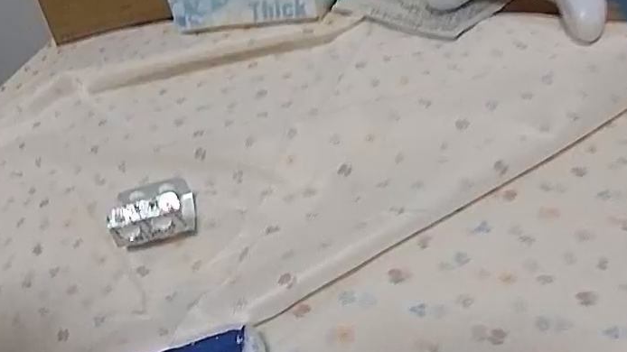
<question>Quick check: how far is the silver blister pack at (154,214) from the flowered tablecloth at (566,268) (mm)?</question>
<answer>207 mm</answer>
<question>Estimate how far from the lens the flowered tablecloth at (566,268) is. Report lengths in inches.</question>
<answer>9.5 in</answer>
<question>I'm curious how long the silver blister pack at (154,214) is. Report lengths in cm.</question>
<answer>5.0 cm</answer>
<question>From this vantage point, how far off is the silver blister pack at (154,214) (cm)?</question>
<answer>28.3 cm</answer>
